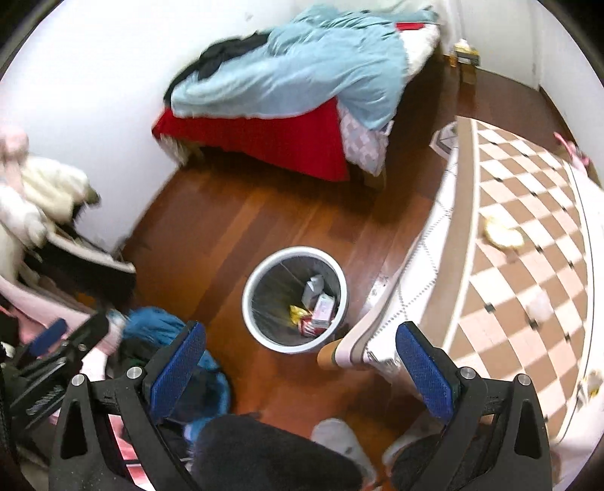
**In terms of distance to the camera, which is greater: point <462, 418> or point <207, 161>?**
Point <207, 161>.

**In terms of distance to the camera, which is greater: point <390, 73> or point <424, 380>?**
Point <390, 73>.

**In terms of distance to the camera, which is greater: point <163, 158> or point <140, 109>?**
Point <163, 158>.

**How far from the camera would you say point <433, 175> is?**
0.838 m.

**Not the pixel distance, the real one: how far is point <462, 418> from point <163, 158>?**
1.911 m.

